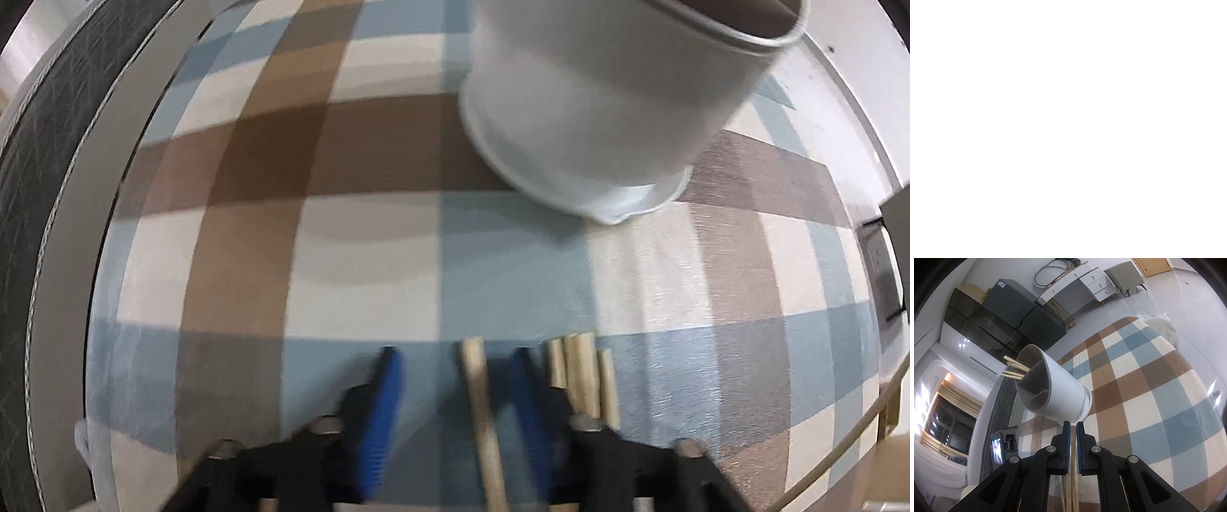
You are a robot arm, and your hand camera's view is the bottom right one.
Query: Camera-to-spot at pixel (1111, 319) range? Reply in plain English.
Result: About 42.5 inches from the camera.
Query: Range to the spot at pixel (1029, 321)? Reply in plain English.
Result: The camera is 55.9 inches from the spot at pixel (1029, 321).
Query: What is the Euclidean distance between the holder near (1054, 391) and the dark cabinet near (1002, 316)? Reply in plain English.
Result: Straight line: 72.5 inches.
Query: what's the gap in depth from the holder near (1054, 391) to the spot at pixel (1149, 349)
Reply in plain English.
Result: 1.2 inches.
Query: Let me know the depth of the dark cabinet near (1002, 316). Reply in plain English.
Result: The dark cabinet near (1002, 316) sits about 49.6 inches away.
